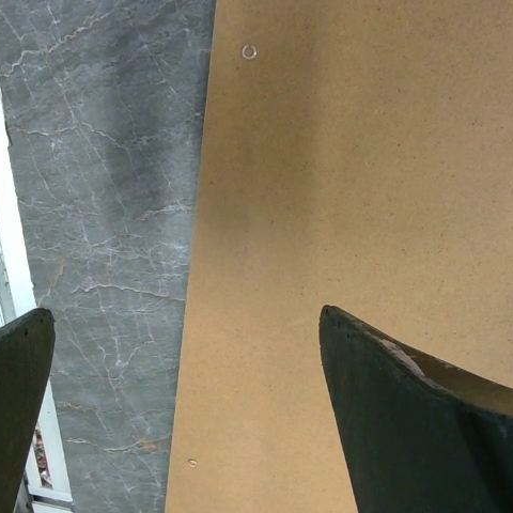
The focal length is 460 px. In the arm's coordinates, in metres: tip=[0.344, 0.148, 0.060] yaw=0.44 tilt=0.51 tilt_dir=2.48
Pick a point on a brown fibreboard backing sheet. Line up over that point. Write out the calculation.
Brown fibreboard backing sheet: pixel (417, 179)
Where the gripper would land: (212, 255)
Offset right in the image ≈ 0.072 m
Offset up in the image ≈ 0.037 m
Image right, in the arm's axes = (cos(yaw), sin(yaw)) = (cos(0.44), sin(0.44)) = (0.905, 0.426)
Image up, in the arm's axes = (-sin(yaw), cos(yaw)) = (-0.426, 0.905)
Move = offset right × image right + offset up × image up = 0.072 × (0.905, 0.426) + 0.037 × (-0.426, 0.905) = (0.049, 0.064) m
Target = tip + move = (0.344, 0.148) + (0.049, 0.064) = (0.393, 0.212) m
Length of the move = √(0.049² + 0.064²) = 0.081 m
Lined up to begin with (within 0.02 m)? 0.081 ≥ 0.02, so no
